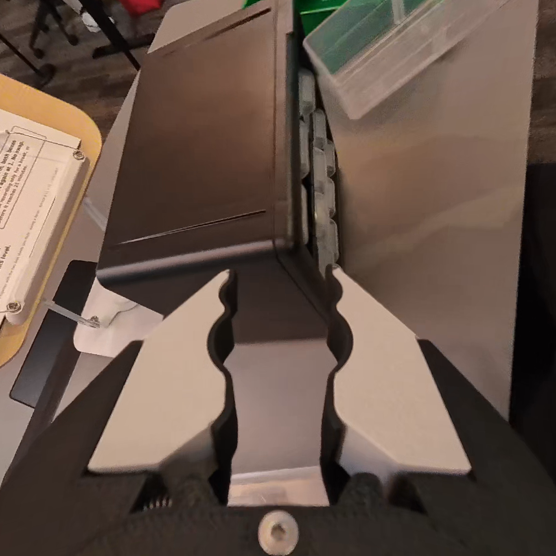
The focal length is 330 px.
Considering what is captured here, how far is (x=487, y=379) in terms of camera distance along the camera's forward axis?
313mm

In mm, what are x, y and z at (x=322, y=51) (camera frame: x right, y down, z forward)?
(33, -164, 255)

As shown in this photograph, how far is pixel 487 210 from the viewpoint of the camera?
1.260ft

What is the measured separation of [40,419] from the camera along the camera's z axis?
19.28 inches

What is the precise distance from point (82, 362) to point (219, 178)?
16.79 inches

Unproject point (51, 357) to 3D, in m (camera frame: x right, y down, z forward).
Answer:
(-0.374, 0.133, 0.535)

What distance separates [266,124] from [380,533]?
25.2 cm

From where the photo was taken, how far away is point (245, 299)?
0.880 feet

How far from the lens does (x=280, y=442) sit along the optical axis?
354 mm

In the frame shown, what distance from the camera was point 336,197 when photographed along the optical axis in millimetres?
443

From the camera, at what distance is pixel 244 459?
1.182 feet

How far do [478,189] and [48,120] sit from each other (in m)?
0.52

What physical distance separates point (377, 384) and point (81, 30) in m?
3.73

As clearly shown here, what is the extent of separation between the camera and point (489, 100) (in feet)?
1.45

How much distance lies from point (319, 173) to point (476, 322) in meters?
0.23

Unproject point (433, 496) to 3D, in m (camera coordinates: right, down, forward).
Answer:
(0.027, 0.038, 0.054)

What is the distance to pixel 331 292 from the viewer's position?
4.80 inches
